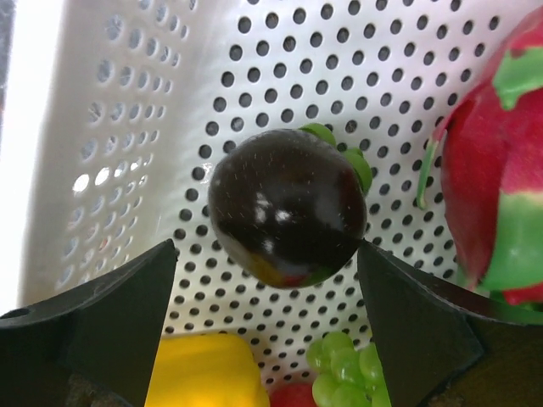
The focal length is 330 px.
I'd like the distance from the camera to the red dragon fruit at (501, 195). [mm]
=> 102 millimeters
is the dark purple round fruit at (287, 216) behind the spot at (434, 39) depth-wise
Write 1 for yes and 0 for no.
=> 0
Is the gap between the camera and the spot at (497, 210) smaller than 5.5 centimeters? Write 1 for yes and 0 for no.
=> 0
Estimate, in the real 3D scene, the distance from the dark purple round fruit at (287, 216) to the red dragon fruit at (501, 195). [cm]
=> 6.7 centimeters
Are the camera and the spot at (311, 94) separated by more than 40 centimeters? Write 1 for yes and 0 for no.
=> 0
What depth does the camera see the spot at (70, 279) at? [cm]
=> 11.6 centimeters
